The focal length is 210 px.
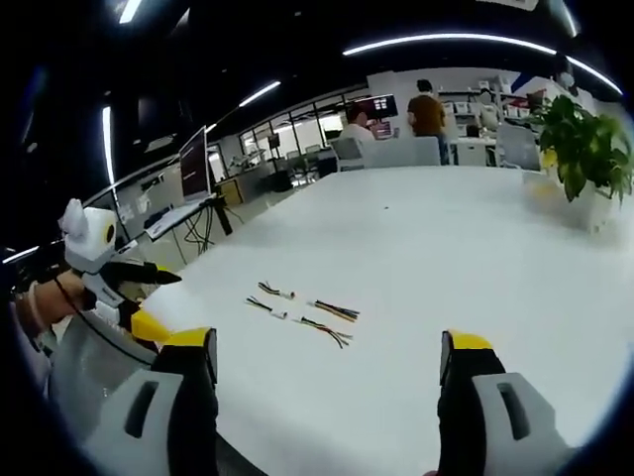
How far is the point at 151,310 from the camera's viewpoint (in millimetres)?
363

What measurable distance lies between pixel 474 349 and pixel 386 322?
0.18 m

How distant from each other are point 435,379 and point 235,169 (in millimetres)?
5639

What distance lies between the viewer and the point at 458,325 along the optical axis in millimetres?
200

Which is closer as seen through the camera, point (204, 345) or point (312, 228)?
point (204, 345)

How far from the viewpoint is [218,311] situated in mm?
329

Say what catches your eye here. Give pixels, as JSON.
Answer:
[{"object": "plant", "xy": [582, 144]}]

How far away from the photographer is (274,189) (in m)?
4.89

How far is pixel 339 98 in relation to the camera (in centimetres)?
445.1

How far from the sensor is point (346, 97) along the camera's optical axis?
440.0 centimetres

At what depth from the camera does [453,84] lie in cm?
309.0

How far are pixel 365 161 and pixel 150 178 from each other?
17.776ft

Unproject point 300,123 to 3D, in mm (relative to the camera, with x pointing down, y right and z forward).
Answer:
(-3183, -631, 4980)

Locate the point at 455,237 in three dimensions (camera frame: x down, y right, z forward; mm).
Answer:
(-9, 258, 356)

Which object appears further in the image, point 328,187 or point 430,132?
point 430,132

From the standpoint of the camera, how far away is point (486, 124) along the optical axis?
300.7 cm

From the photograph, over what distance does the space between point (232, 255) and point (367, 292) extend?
0.39m

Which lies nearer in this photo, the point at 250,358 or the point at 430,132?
the point at 250,358
